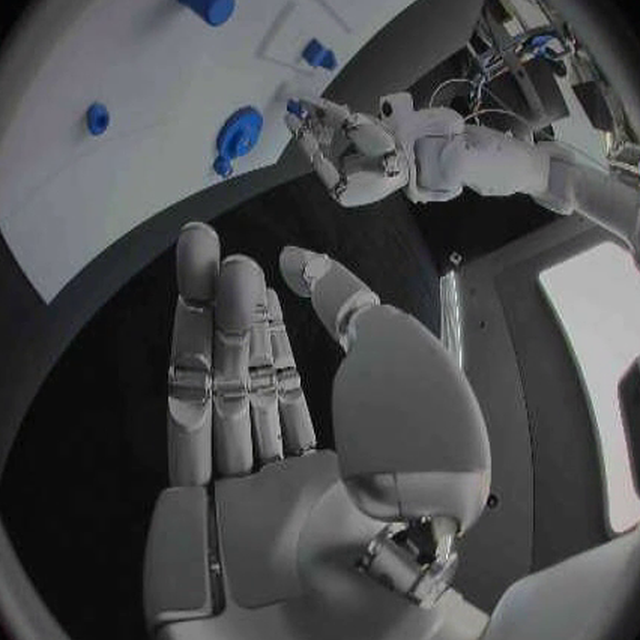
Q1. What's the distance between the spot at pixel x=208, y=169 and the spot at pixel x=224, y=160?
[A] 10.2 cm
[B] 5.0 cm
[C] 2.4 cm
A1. [C] 2.4 cm

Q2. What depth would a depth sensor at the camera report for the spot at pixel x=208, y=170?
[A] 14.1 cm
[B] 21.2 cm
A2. [B] 21.2 cm

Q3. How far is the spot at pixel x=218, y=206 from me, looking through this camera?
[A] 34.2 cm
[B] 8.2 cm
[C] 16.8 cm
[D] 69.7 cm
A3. [A] 34.2 cm

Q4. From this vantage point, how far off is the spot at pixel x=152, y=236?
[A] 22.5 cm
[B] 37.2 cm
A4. [A] 22.5 cm

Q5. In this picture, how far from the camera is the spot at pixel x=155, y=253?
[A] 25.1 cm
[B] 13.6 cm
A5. [A] 25.1 cm

